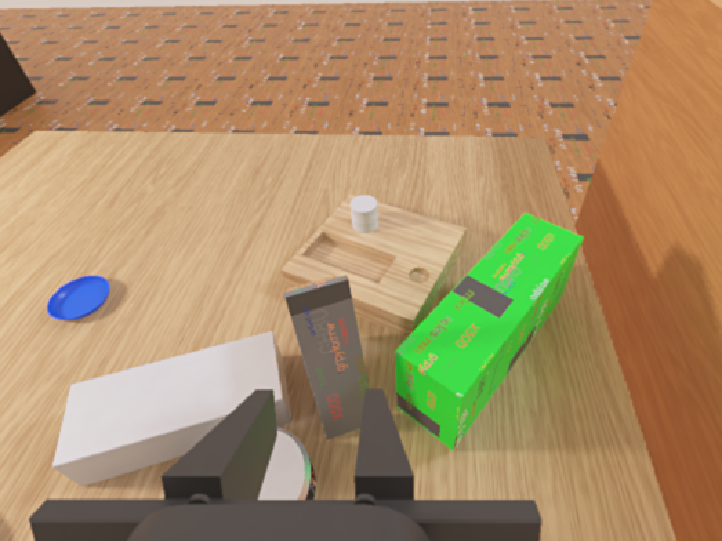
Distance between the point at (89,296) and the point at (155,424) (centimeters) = 24.6
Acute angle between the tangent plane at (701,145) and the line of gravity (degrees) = 0
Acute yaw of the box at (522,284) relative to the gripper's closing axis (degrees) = 50
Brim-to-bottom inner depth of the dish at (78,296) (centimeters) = 0.8
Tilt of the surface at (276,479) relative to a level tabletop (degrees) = 0
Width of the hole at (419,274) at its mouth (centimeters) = 2.4
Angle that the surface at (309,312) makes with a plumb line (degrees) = 12
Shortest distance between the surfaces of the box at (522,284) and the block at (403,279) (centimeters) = 3.5
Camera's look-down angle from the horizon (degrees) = 47
